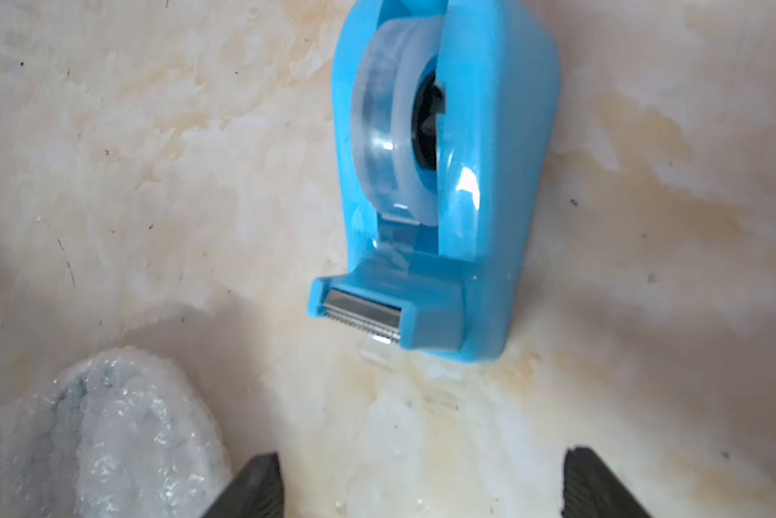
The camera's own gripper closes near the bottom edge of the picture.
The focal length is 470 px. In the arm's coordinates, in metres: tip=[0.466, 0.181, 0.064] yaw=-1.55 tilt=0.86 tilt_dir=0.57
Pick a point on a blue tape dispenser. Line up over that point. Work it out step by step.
Blue tape dispenser: at (465, 141)
Where the gripper would land: (506, 452)
Offset right in the image ≈ 0.010 m (measured parallel to the ground, though from here the point appears left of the landing spot)
Offset up in the image ≈ 0.073 m
Image right, in the arm's axes = (cos(yaw), sin(yaw)) = (cos(-1.55), sin(-1.55)) = (0.021, -1.000)
Image up, in the arm's axes = (-sin(yaw), cos(yaw)) = (1.000, 0.021)
Move = offset right × image right + offset up × image up = 0.010 × (0.021, -1.000) + 0.073 × (1.000, 0.021) = (0.073, -0.008) m
New position = tip + move = (0.466, 0.181) + (0.073, -0.008) = (0.539, 0.173) m
Length of the move = √(0.073² + (-0.008)²) = 0.073 m
Lined up before moving (within 0.02 m)? 0.073 ≥ 0.02, so no
